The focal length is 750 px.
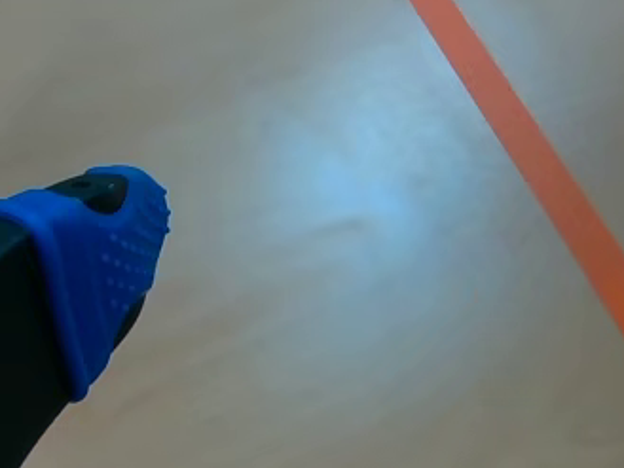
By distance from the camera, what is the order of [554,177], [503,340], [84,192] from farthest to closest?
[554,177] > [503,340] > [84,192]

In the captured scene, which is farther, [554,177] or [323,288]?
[554,177]

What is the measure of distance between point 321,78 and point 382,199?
0.064 m

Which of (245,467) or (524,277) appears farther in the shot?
(524,277)

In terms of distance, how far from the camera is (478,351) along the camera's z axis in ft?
0.905

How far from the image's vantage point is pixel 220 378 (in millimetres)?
270

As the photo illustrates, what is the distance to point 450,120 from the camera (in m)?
0.318

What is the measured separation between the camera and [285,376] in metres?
0.271

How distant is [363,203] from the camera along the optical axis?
0.300m

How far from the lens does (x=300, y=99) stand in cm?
32.0

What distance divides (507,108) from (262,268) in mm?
129

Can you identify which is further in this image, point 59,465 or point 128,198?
point 59,465

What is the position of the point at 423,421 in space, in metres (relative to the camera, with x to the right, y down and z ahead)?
(0.039, 0.065, 0.265)

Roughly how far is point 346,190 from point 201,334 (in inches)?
3.15

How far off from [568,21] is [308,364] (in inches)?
8.13

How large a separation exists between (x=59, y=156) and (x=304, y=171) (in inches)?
3.87

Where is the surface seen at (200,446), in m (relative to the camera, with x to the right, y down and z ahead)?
(-0.037, 0.071, 0.260)

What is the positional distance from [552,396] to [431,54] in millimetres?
158

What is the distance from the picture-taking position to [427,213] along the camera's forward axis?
0.299 meters

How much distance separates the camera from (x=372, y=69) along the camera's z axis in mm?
328

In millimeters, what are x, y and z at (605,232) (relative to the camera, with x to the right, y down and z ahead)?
(120, -1, 298)

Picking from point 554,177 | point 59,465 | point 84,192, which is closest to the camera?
point 84,192

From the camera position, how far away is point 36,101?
316 millimetres
